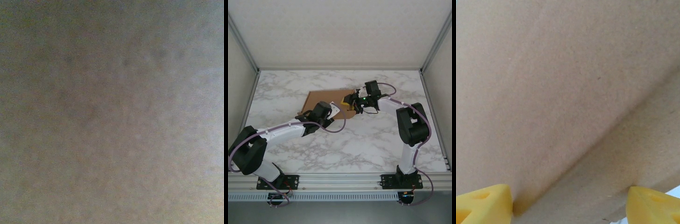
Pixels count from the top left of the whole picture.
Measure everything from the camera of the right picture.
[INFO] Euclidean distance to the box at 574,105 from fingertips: 4.2 centimeters
